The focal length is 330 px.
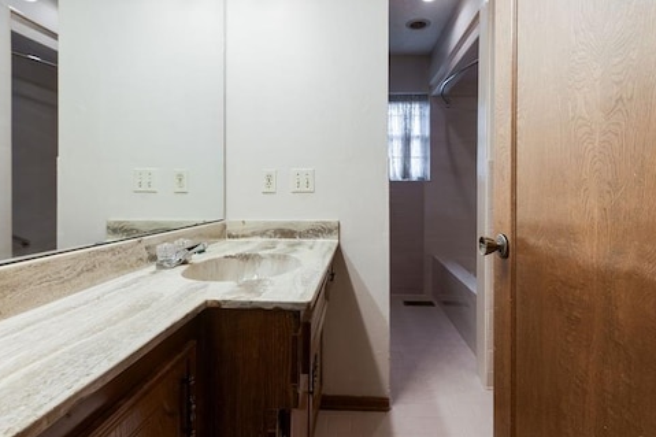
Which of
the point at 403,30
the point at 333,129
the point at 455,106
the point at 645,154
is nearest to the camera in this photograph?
the point at 645,154

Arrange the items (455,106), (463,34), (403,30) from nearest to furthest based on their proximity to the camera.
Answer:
1. (463,34)
2. (403,30)
3. (455,106)

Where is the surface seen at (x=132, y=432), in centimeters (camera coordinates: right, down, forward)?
(-34, 37, 63)

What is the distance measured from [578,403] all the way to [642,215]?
0.38m

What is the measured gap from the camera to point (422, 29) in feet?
8.75

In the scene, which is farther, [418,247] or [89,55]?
[418,247]

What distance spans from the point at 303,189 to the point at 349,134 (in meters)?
0.37

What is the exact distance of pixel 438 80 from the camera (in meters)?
2.96

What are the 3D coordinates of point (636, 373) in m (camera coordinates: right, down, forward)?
(0.48, 0.24, 0.50)

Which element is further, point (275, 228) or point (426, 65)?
point (426, 65)

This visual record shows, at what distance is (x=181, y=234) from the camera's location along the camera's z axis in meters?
1.44

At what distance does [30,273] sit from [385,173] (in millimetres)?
1342

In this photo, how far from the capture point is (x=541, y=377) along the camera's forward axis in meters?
0.74

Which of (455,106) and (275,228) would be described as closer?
(275,228)

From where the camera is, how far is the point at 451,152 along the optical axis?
10.8 feet

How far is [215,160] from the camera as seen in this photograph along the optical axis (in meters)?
1.68

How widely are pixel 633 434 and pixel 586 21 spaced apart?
0.70m

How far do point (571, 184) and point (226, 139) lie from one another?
1.52 m

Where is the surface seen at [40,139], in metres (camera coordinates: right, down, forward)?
(-0.71, -0.20, 0.86)

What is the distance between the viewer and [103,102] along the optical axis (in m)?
1.11

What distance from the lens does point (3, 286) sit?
758mm

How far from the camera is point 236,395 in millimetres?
838

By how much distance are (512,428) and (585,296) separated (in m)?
0.47
